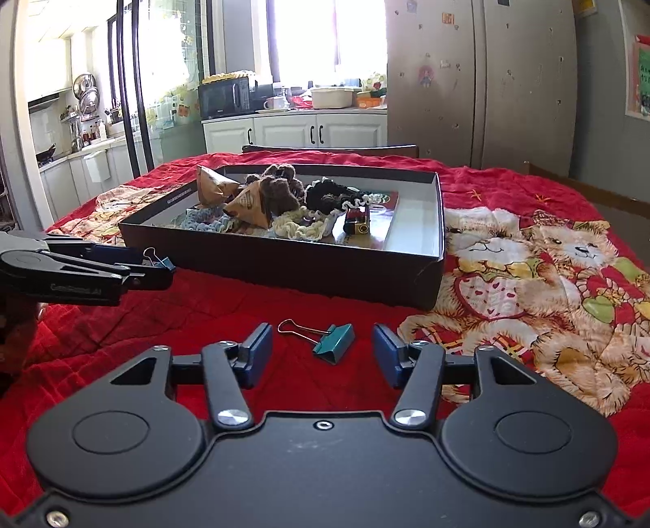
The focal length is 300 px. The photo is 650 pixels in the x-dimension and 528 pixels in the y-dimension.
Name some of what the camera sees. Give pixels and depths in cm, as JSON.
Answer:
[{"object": "teal binder clip", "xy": [335, 341], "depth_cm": 17.3}]

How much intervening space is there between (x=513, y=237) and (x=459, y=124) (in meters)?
1.10

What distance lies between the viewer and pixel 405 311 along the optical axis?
0.20 m

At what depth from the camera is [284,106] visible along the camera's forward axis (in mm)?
1836

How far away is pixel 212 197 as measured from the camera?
0.32m

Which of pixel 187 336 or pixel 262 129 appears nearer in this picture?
pixel 187 336

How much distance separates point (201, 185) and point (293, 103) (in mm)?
1806

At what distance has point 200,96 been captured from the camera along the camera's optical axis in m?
1.88

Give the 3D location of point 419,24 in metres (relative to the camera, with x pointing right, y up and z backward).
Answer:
(0.411, 0.994, -0.968)

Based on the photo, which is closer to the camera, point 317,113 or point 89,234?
point 89,234

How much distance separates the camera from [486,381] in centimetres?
6.5

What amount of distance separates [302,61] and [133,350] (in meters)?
2.36

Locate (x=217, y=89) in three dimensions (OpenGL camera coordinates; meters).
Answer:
(-0.748, 1.176, -1.811)

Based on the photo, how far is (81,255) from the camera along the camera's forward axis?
200 millimetres

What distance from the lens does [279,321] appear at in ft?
0.66

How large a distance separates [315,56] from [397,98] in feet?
3.75

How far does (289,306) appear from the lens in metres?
0.21

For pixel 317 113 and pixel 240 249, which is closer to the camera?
pixel 240 249
